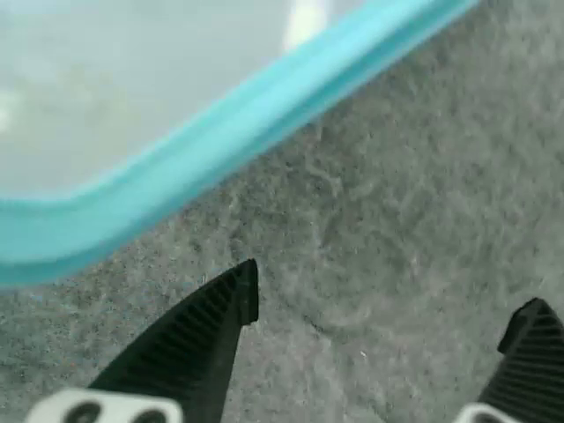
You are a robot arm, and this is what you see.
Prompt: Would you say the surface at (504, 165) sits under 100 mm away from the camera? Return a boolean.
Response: false

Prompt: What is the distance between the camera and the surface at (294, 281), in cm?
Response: 21.3 cm

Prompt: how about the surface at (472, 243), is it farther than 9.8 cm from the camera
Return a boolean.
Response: true

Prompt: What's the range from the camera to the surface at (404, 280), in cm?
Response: 21.5 cm

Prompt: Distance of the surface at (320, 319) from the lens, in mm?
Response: 215 mm

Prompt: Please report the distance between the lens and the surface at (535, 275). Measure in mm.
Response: 217 mm

